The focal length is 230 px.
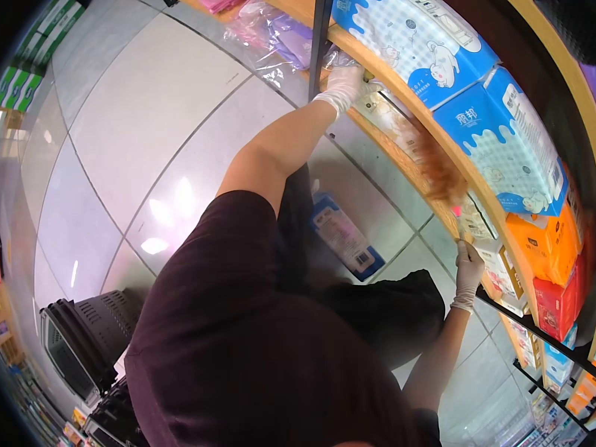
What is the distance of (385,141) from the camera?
571 millimetres

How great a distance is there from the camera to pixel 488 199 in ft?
1.098

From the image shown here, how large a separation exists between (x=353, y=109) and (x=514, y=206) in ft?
1.523

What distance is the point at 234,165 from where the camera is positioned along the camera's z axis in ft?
0.842

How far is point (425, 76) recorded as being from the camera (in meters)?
0.258

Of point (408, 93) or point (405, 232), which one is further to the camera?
point (405, 232)

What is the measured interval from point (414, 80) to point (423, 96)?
3.2 centimetres

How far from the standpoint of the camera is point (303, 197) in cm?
41.2

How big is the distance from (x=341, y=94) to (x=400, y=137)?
0.233m

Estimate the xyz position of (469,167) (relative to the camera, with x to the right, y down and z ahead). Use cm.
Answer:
(31.7, -10.7, 32.9)

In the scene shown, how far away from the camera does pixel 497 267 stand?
51.6cm

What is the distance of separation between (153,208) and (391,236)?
0.851 m

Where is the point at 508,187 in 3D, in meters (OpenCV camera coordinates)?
(0.365, -0.066, 0.270)

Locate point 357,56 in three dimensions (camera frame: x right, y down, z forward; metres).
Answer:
(0.101, -0.305, 0.324)

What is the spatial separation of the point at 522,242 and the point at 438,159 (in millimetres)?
287

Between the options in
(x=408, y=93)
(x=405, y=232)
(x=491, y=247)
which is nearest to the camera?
(x=408, y=93)

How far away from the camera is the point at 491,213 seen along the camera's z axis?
0.342m

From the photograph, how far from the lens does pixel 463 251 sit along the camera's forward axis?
0.391m

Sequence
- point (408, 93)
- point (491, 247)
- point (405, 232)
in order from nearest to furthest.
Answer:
1. point (408, 93)
2. point (491, 247)
3. point (405, 232)

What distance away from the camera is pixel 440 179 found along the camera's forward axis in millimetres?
388

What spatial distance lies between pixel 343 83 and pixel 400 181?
17.28 inches

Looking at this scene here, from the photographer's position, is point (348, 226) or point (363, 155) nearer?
point (348, 226)
